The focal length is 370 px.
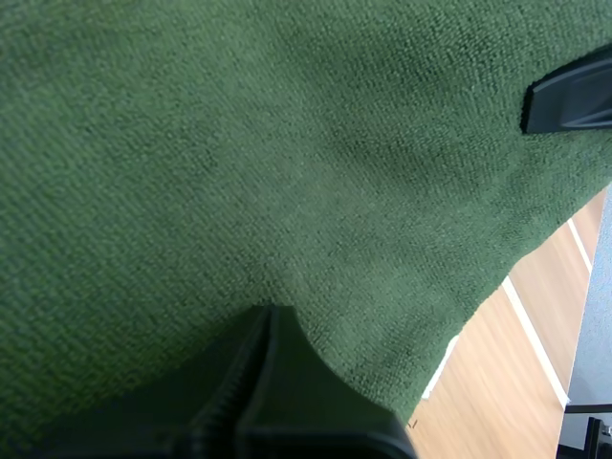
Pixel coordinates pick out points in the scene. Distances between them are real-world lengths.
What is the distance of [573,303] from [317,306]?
0.311 metres

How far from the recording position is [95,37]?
95 mm

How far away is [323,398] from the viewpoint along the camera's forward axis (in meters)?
0.062

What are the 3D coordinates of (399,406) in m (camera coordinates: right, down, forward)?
(0.034, 0.071, 0.145)

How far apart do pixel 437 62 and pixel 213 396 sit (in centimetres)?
12.5

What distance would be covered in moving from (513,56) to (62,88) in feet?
0.458

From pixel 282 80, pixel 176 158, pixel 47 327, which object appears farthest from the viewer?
pixel 282 80

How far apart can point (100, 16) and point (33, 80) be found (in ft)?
0.081

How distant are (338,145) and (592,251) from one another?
390 millimetres

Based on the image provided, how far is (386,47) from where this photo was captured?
0.419 feet

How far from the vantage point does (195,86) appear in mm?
112

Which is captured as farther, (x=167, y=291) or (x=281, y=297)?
(x=281, y=297)

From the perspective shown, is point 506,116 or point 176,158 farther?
point 506,116

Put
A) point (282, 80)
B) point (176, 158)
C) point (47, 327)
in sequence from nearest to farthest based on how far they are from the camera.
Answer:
point (47, 327) → point (176, 158) → point (282, 80)

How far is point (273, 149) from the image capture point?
0.127 meters

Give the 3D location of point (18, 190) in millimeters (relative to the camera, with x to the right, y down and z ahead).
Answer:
(-66, -8, 83)

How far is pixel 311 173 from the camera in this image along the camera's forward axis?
0.442 feet

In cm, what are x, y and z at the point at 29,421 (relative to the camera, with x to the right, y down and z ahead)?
(-6.0, 4.1, 7.8)

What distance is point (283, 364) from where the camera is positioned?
7.8 cm

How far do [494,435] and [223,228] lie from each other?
20.4 cm

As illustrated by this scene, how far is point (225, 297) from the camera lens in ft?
0.360

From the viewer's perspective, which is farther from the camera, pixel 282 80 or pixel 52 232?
pixel 282 80

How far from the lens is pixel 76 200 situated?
8.9 cm
